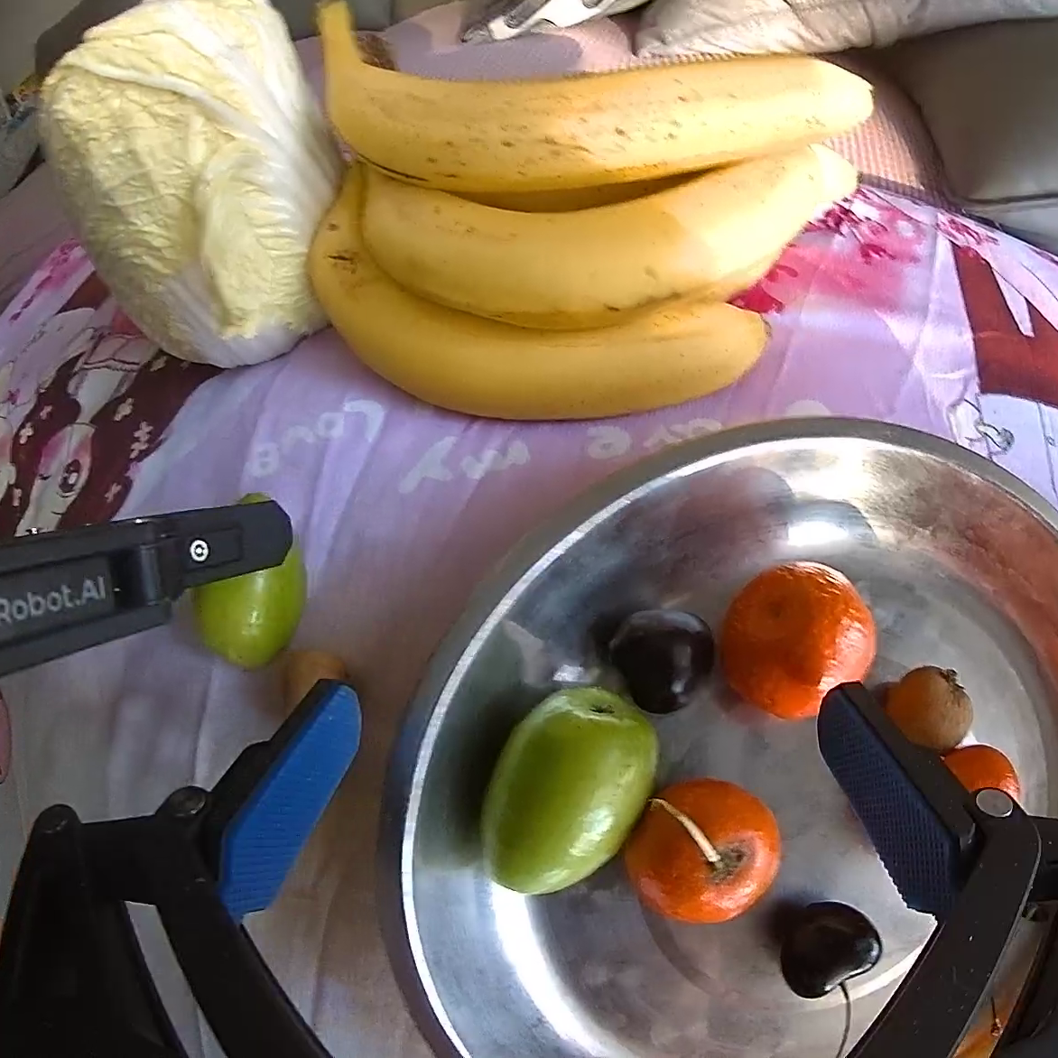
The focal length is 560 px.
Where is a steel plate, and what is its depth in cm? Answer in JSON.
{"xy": [1025, 517], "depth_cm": 12.8}
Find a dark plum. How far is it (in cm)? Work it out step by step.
Pixel: (663, 649)
Opposite edges: (620, 623), (698, 686)
Apparent size = √((698 - 620)² + (686 - 623)²) = 100 px
Real size ≈ 2.6 cm
Depth = focal length · real size / apparent size = 560 · 2.6 / 100 = 14.6 cm
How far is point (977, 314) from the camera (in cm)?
20.1
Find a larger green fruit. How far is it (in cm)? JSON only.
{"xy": [570, 787], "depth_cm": 11.0}
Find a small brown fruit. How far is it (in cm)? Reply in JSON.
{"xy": [932, 704], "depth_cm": 12.0}
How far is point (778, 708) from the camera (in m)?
0.124
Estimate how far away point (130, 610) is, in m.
0.065
